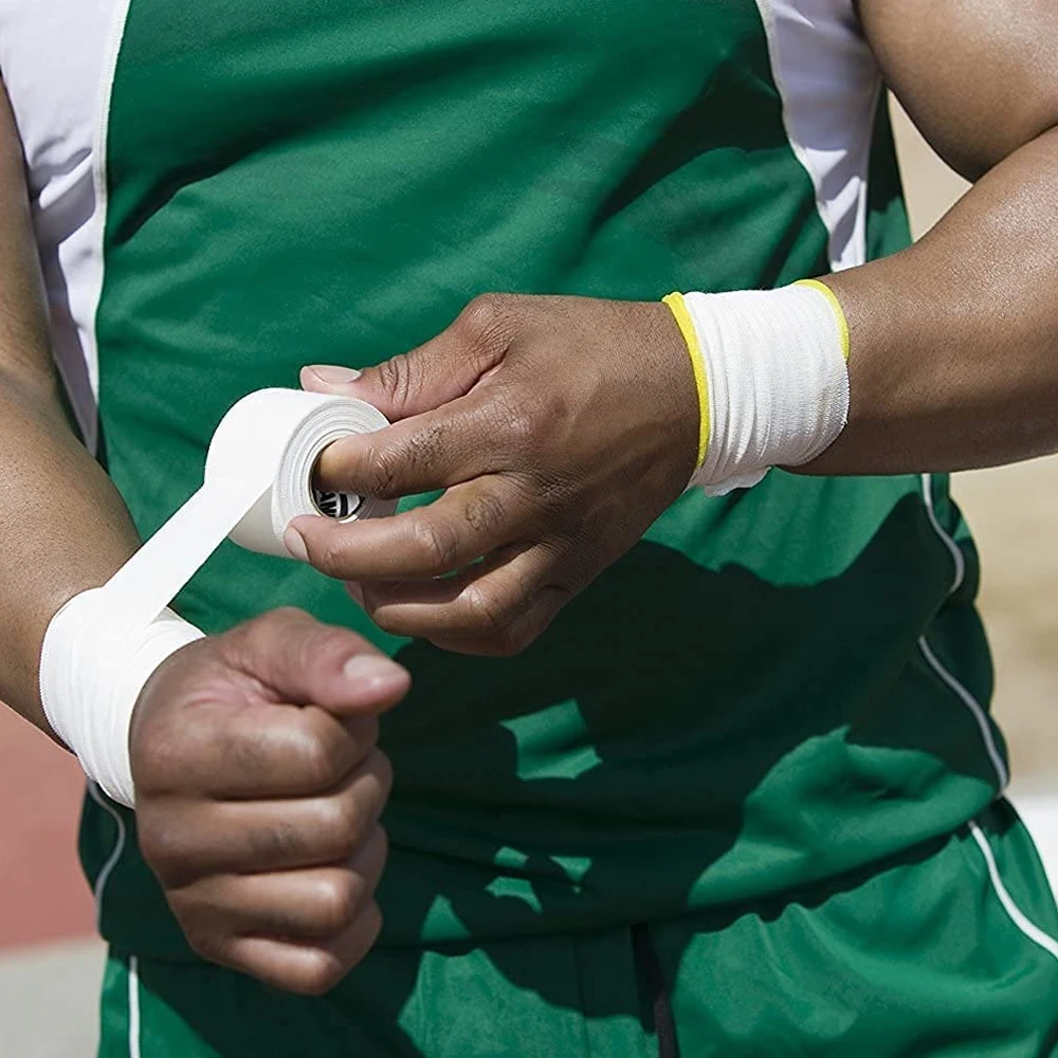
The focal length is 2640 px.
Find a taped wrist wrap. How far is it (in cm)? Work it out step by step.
Pixel: (765, 378)
Edges: (748, 486), (780, 289)
Size in the image = sqrt((780 - 748)^2 + (486 - 289)^2) = 200 px
True size ≈ 8.0 cm
Depth = focal length * true size / size in the image = 2640 * 8.0 / 200 = 105.6 cm
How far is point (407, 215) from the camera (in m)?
1.174
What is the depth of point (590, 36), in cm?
115.8
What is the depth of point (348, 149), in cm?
117.4
